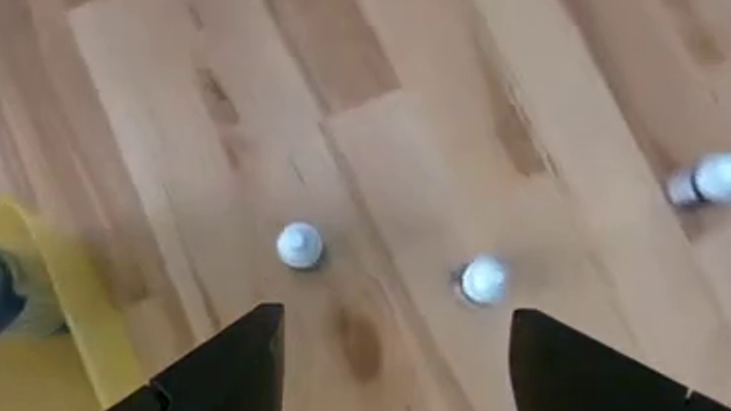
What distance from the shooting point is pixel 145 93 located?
301 mm

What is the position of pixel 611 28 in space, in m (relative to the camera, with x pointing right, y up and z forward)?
(0.117, 0.084, 0.309)

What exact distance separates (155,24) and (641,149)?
23.6 cm

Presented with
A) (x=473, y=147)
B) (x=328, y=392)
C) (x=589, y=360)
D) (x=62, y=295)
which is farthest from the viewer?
(x=473, y=147)

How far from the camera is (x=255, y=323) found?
0.316ft

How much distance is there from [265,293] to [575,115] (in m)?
0.165

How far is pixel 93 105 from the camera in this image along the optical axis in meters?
0.300

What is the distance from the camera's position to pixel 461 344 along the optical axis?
282 mm

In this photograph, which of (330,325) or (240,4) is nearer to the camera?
(330,325)

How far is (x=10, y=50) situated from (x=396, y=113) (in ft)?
0.613

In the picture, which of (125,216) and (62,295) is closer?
(62,295)

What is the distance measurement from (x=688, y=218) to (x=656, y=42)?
8.5 centimetres

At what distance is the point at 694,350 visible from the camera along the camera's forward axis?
0.926ft

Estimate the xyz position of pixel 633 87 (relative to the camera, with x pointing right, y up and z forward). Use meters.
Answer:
(0.125, 0.055, 0.304)

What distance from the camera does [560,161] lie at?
0.297 meters

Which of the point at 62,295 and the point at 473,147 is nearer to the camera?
the point at 62,295

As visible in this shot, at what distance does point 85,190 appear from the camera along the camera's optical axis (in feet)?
0.958

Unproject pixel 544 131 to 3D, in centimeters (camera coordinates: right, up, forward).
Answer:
(8.3, 3.4, 30.0)

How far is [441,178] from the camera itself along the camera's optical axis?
0.295 m

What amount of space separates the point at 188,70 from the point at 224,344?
24.1cm

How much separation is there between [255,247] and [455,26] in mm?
141

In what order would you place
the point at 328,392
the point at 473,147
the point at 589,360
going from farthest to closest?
the point at 473,147
the point at 328,392
the point at 589,360

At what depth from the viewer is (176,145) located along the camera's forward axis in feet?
0.974
